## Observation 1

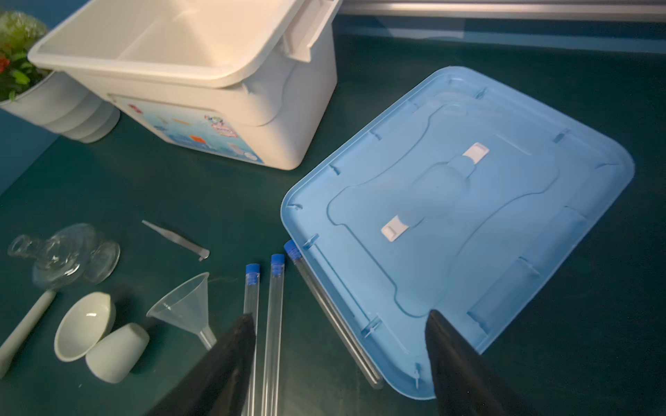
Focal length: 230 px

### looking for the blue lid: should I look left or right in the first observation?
Right

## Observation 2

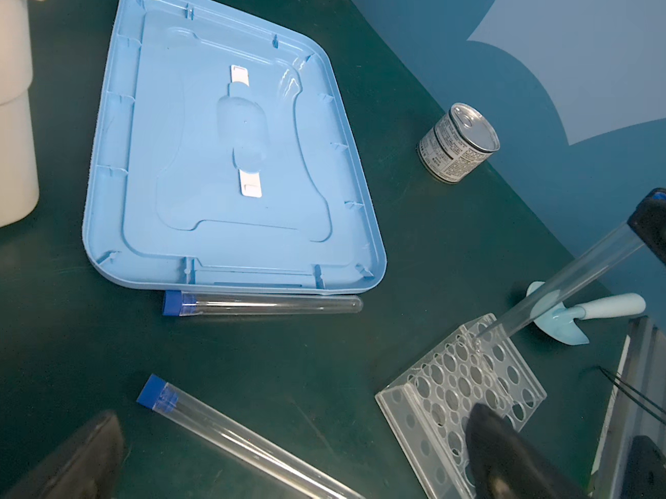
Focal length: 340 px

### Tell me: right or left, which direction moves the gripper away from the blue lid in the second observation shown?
Right

